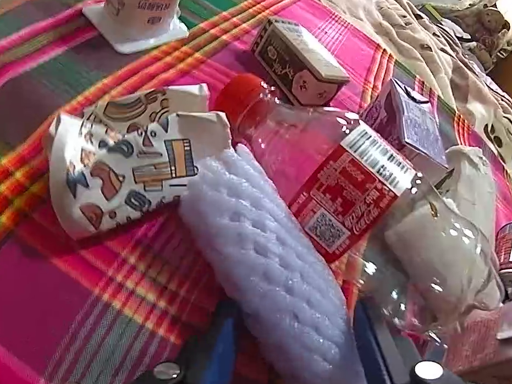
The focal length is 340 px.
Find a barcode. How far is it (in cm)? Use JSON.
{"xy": [365, 144], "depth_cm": 12.7}
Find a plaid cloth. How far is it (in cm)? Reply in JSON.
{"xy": [54, 323], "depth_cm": 8.8}
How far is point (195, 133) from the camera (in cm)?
12.4
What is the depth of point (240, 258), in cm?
11.2
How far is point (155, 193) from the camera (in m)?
0.117
